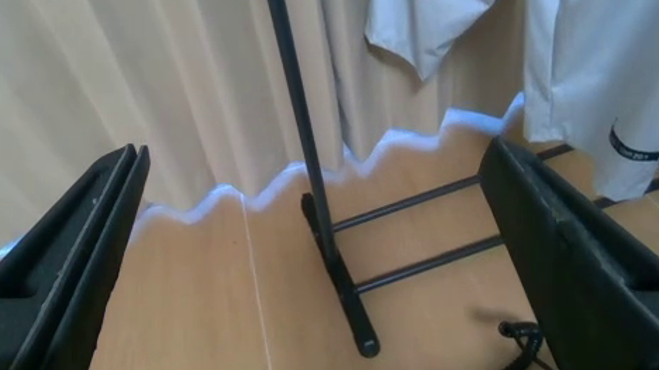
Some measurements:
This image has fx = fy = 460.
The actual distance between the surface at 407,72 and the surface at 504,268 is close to 44.9 cm.
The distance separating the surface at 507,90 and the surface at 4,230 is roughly 123.0 cm.
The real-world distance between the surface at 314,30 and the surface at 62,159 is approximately 58.3 cm.
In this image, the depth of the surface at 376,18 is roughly 90.4 cm.
